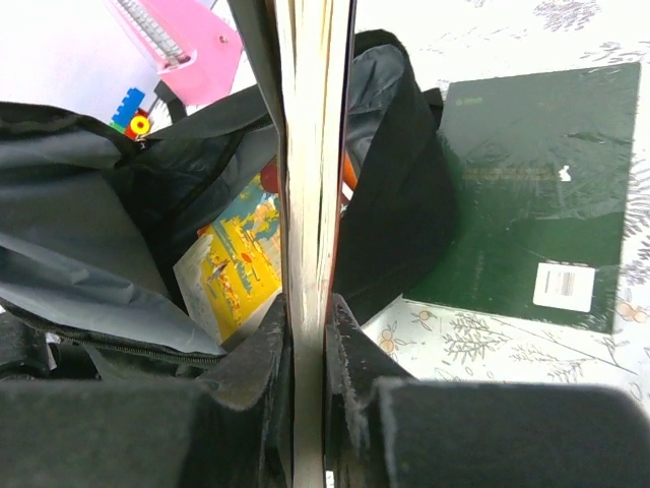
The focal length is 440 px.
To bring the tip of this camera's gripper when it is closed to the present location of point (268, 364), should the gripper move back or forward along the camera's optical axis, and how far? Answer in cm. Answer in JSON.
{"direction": "back", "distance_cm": 6.4}

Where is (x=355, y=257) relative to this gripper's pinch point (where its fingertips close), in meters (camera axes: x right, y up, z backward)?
(0.027, 0.010, -0.170)

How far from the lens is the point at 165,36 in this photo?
1.826 feet

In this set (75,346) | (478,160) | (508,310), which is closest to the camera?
(508,310)

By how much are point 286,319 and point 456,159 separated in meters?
0.327

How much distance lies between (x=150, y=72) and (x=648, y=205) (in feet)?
2.497

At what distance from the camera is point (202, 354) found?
32.0cm

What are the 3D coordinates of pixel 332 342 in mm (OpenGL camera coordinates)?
(2, -23, -102)

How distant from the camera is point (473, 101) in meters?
0.415

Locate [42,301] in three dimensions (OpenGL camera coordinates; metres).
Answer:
(-0.190, -0.039, -0.286)

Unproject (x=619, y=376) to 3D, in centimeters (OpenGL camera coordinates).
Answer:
(19.6, -8.9, -29.5)

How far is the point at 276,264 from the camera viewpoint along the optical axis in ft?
1.268

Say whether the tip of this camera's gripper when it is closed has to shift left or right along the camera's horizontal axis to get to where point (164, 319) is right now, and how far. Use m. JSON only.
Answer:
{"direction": "left", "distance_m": 0.114}

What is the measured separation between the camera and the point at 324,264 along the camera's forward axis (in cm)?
10.9

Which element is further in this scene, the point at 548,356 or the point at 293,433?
the point at 548,356

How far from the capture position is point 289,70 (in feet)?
0.303

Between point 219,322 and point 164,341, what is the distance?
92 millimetres

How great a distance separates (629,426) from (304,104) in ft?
0.266

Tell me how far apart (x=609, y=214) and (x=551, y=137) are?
0.262ft

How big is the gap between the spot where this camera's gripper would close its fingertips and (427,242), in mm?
227

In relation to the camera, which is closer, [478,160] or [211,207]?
[478,160]

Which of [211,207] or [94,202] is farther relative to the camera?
[211,207]

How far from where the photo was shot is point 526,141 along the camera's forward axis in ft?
1.234

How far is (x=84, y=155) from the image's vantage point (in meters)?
0.307

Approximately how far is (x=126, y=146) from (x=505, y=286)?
0.316 metres

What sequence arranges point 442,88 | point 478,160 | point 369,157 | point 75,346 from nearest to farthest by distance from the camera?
point 369,157, point 478,160, point 442,88, point 75,346

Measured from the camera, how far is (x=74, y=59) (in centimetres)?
68.2
